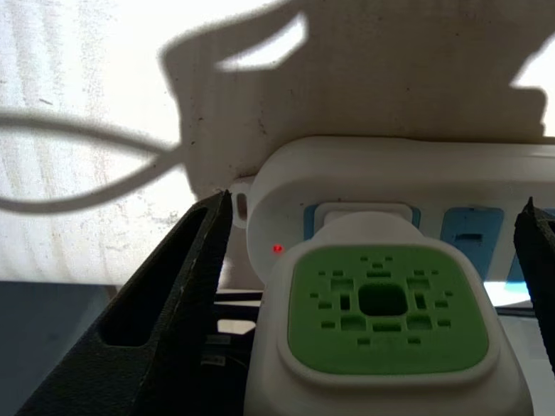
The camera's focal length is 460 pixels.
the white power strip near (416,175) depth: 13 cm
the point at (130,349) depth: 8 cm
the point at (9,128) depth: 17 cm
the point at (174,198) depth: 18 cm
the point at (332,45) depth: 14 cm
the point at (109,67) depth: 16 cm
